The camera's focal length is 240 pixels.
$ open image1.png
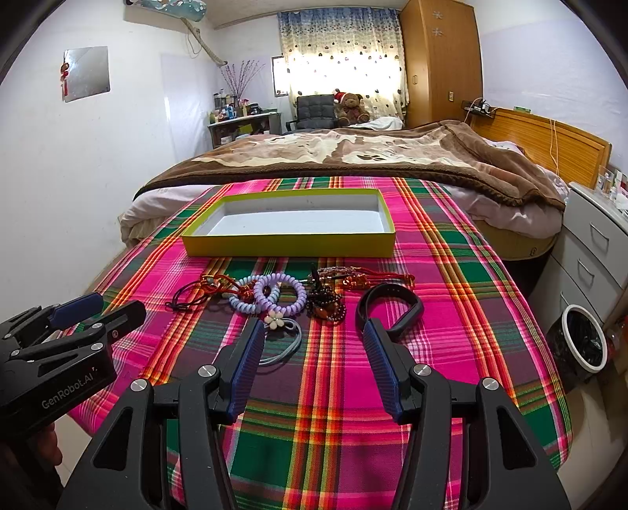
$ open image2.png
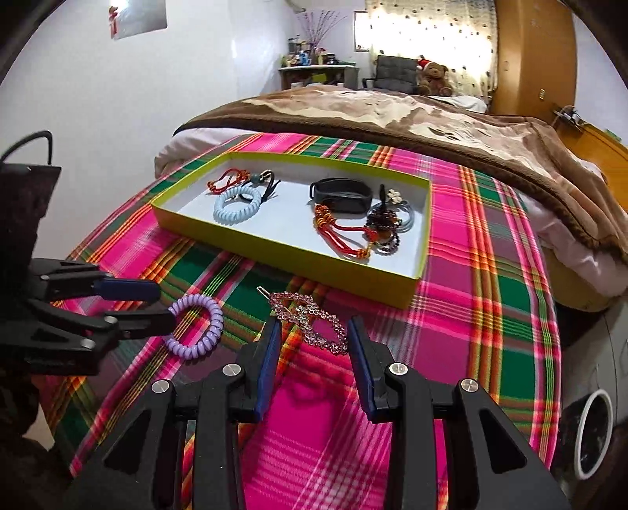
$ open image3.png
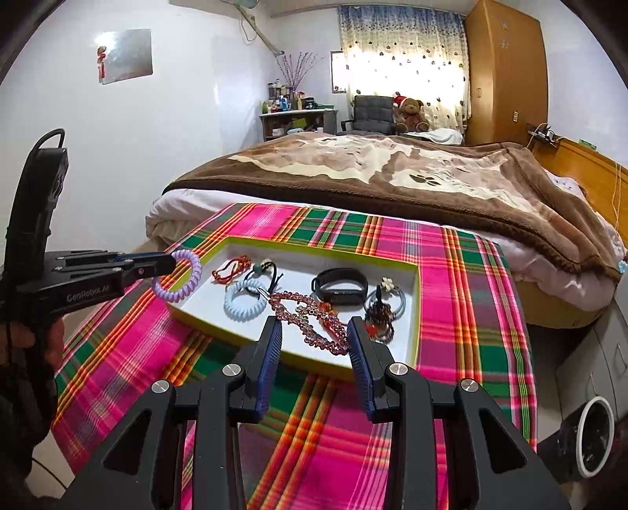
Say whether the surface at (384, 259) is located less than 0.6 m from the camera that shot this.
yes
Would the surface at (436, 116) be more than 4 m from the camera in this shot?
no
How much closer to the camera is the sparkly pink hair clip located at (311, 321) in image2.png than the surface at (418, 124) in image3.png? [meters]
1.84 m
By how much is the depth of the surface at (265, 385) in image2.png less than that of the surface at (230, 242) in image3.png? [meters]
0.28 m
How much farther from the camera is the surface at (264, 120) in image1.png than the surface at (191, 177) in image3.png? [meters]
1.54 m
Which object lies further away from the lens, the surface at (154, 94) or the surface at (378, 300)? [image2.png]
the surface at (154, 94)
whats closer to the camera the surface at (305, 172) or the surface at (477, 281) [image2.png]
the surface at (477, 281)
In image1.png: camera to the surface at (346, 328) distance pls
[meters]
0.20 m
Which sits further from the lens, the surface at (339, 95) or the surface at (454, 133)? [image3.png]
the surface at (339, 95)
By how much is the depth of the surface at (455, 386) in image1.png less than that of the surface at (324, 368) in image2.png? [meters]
0.07 m
